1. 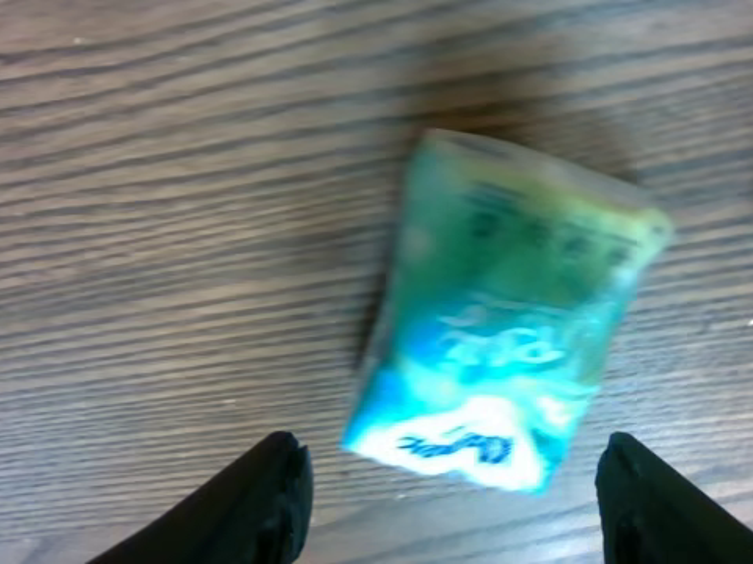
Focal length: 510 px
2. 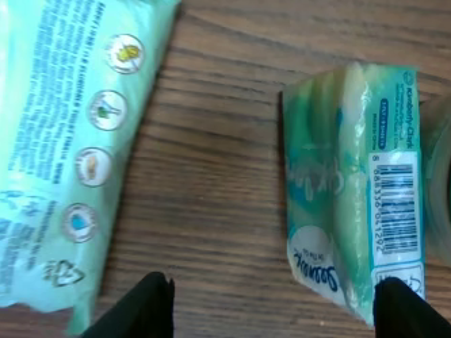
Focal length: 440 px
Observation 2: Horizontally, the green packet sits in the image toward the right.
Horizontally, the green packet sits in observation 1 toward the right.
